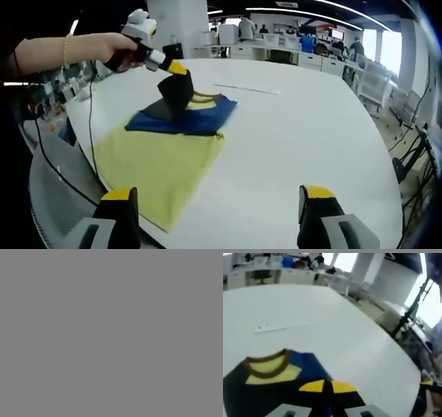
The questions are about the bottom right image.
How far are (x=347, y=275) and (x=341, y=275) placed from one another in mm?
171

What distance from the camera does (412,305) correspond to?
0.627m

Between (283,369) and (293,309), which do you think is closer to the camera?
(283,369)

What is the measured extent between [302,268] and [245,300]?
6.433ft

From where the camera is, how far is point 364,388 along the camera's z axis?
284 mm

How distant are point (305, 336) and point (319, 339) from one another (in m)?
0.052

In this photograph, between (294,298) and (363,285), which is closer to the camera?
(294,298)

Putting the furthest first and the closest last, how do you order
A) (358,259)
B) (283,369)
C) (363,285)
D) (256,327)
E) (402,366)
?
1. (358,259)
2. (363,285)
3. (402,366)
4. (256,327)
5. (283,369)

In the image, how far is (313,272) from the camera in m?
2.011

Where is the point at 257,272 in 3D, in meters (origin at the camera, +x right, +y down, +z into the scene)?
(-1.992, -1.746, 1.821)

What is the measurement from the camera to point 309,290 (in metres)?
0.788

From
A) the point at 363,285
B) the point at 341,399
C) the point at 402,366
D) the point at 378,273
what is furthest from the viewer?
the point at 378,273

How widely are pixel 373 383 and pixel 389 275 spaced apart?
5.095 m

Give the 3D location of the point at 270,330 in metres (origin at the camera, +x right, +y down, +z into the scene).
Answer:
(-0.225, -0.017, 0.329)

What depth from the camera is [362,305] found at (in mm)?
3713

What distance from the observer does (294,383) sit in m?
0.224

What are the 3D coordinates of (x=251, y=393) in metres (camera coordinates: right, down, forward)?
(-0.187, 0.136, 0.152)

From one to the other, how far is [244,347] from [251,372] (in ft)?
0.331

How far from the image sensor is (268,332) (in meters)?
0.321

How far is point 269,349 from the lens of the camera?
0.271m

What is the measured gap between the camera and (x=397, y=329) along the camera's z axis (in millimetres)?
778

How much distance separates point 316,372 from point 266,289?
0.700m

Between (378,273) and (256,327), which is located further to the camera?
(378,273)
